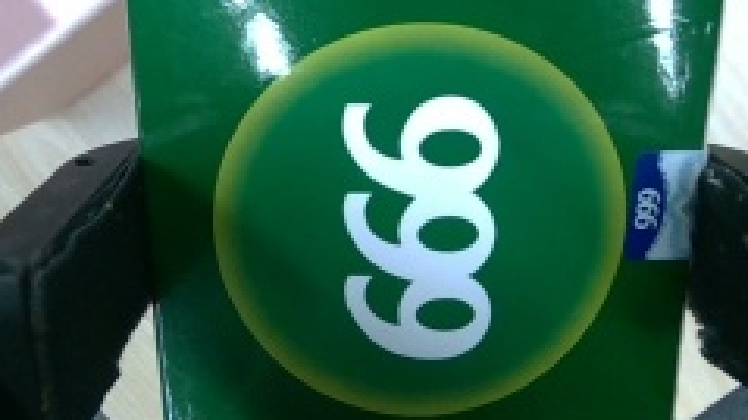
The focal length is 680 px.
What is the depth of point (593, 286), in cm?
8.8
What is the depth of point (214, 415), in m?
0.095
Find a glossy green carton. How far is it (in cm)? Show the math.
Position in the image: (424, 51)
Edges: (148, 194), (690, 194)
Span in the image = 690 - 148 = 542 px
Physical span: about 6.9 cm
Distance from the camera = focal length * physical span / span in the image = 680 * 6.9 / 542 = 8.7 cm
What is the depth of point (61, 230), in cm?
7.1
